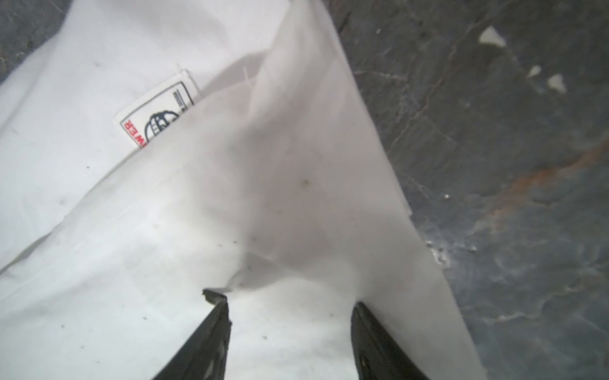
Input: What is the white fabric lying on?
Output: The white fabric is lying on a dark, marble-like surface with pale veins.
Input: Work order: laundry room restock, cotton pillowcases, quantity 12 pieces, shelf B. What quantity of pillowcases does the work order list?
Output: 12 pieces
Input: Is the small sewn label at pixel (158, 112) positioned less than 10 inches from the arm's fingertips?
Output: yep
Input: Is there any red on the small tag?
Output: Yes, the small tag has some red lettering on it.
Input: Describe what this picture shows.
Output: A piece of white, folded material with a small printed tag lies on a dark, veined surface, with two dark gripper fingertips at the bottom edge.
